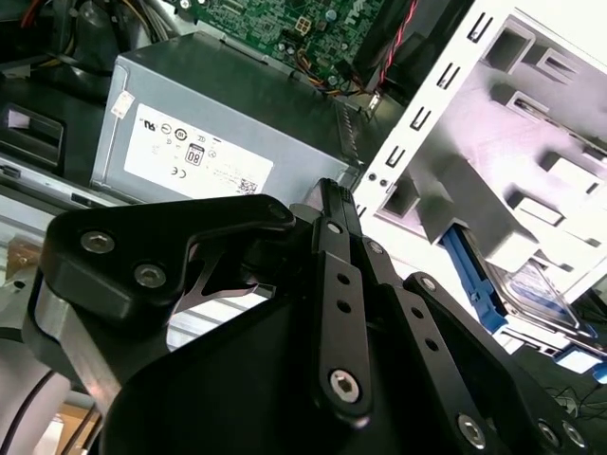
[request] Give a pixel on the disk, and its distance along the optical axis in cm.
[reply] 536,289, 32 cm
